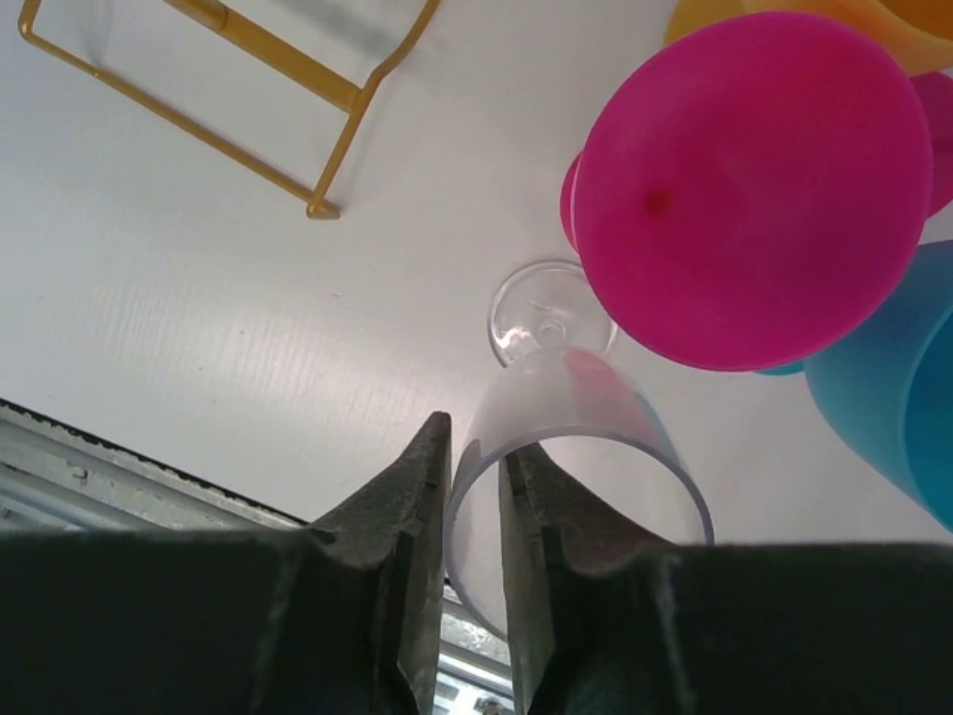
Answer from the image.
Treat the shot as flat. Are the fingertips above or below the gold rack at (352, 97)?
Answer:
In the shot, the fingertips are below the gold rack at (352, 97).
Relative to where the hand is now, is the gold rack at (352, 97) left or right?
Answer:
Looks like left.
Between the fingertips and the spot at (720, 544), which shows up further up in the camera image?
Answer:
The fingertips are further up in the camera image.
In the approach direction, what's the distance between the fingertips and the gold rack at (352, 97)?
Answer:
165 millimeters along the approach axis.
